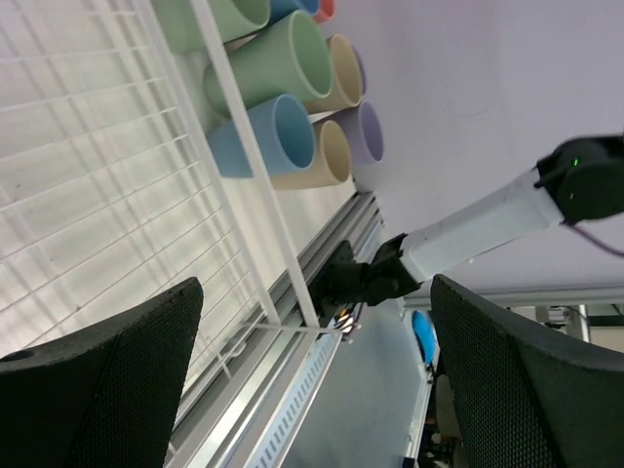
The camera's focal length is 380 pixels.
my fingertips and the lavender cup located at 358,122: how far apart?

38.3 cm

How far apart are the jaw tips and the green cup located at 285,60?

28.6 cm

